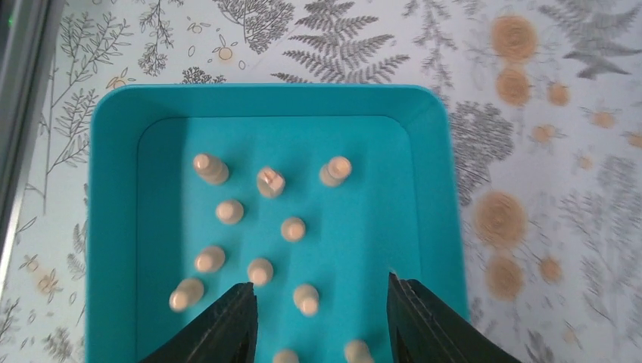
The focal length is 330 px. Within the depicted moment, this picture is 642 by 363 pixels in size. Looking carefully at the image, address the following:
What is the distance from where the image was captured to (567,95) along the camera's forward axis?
25.9 cm

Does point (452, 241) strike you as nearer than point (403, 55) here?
Yes

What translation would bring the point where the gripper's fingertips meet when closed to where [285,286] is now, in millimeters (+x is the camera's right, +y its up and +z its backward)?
(-26, -32, -114)

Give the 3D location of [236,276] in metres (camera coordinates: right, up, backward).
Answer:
(-0.055, -0.058, -0.206)

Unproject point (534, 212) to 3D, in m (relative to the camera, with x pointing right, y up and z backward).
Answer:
(0.159, -0.021, -0.243)

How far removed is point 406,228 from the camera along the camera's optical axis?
0.736 feet

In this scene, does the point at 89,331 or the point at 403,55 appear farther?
the point at 403,55

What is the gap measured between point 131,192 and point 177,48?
10.3 cm

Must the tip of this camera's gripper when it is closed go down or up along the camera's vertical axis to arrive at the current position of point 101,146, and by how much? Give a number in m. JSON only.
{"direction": "up", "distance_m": 0.053}

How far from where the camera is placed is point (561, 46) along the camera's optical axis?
0.264 m

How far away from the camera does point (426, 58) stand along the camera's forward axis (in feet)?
0.806

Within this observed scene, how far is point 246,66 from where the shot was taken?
226 millimetres

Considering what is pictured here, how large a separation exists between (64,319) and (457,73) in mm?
312

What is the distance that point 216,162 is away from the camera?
0.604 feet

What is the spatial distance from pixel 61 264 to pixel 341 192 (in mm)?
179

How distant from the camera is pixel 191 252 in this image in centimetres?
20.4

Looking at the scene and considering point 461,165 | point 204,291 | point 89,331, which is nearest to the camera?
point 89,331

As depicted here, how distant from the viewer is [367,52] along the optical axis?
0.240m

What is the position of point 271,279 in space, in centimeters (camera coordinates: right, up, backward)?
(-3.2, -5.9, -20.2)

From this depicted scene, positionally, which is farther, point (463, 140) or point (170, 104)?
point (463, 140)

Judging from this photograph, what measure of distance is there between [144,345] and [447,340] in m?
0.200

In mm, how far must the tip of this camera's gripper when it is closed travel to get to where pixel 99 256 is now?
125

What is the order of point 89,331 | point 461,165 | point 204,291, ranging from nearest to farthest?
point 89,331 < point 204,291 < point 461,165

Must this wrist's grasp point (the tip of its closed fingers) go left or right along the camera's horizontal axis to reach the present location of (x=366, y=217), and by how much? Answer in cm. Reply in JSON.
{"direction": "right", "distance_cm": 2.8}

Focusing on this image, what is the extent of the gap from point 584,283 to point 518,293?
5.5 centimetres

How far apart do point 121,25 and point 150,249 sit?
0.500 ft

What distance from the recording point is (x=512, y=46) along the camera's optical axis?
25.7cm
